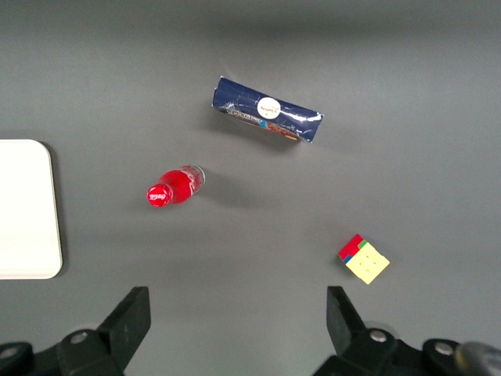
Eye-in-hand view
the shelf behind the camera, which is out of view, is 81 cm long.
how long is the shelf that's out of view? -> the shelf is 81 cm long.
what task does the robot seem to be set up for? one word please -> picking
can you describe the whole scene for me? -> a few small items are spread out on a plain grey surface: a dark blue packet, a little red bottle and a colourful cube. a pale, flat item with rounded corners is partly in view on the left. two black gripper fingers reach in from the bottom edge.
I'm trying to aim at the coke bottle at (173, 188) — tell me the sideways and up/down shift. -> left by 0.102 m, up by 0.020 m
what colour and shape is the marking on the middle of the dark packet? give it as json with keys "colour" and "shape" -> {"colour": "white", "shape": "round"}
